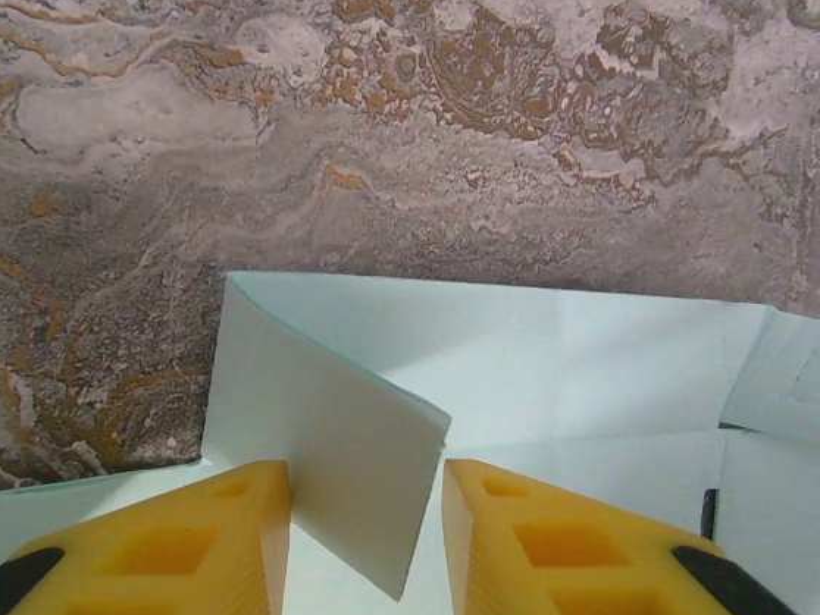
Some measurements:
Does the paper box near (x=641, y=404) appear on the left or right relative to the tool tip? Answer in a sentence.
Relative to the end effector, the paper box falls on the right.
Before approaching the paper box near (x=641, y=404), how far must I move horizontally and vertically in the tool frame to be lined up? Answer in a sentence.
Aligning the claw with the paper box near (x=641, y=404) in the tool frame takes 2.9 inches right and 0.9 inches down.
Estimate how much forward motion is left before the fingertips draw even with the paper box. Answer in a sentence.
The fingertips would draw even with the paper box after a forward move of 2.1 inches.
